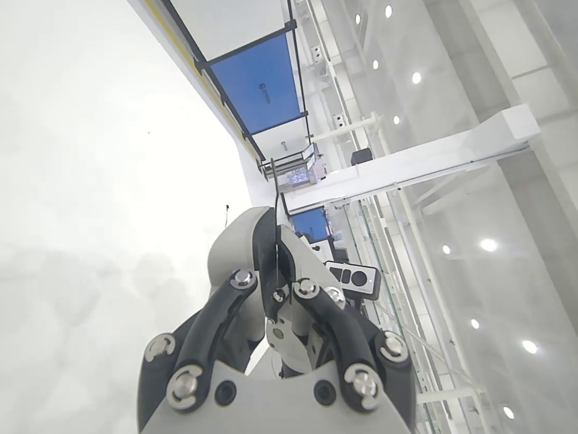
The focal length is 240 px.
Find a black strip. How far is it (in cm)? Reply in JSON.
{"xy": [291, 25], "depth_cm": 203.2}
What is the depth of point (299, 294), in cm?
9.0
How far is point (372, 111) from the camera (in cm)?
470.3
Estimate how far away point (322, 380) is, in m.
0.066
